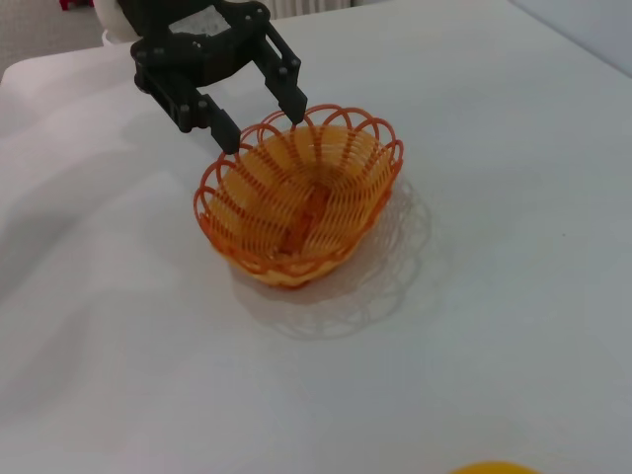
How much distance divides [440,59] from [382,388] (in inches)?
16.13

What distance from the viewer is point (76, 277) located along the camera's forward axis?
1.305 feet

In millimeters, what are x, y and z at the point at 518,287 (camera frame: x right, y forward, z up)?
(120, 367, -30)

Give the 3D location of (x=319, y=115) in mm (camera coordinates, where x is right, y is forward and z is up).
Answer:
(-3, 557, 115)

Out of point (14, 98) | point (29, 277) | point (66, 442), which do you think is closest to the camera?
point (66, 442)

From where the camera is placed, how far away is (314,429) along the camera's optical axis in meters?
0.302

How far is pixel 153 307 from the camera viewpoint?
1.221 ft

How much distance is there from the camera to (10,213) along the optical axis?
466 mm

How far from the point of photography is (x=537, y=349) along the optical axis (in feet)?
1.088

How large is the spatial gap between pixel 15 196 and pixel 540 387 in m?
0.410

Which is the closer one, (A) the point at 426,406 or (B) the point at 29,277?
(A) the point at 426,406

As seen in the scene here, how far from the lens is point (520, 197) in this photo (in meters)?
0.436

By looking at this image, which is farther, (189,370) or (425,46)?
(425,46)

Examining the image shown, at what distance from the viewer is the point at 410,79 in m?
0.589

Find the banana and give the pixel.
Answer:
[494,466]

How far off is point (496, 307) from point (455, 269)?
5.0cm

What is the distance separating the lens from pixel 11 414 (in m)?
0.328

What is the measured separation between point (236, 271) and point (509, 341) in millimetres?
174
